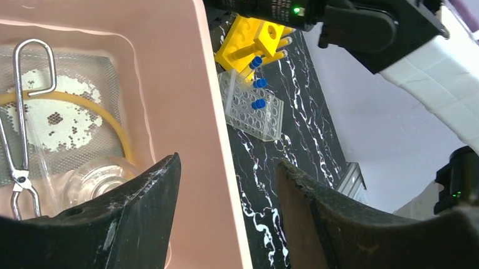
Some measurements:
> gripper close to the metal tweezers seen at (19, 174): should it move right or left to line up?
Left
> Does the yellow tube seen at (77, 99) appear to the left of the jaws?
Yes
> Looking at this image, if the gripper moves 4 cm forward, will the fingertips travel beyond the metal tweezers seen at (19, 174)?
Yes
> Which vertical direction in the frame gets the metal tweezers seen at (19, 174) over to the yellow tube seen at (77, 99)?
Up
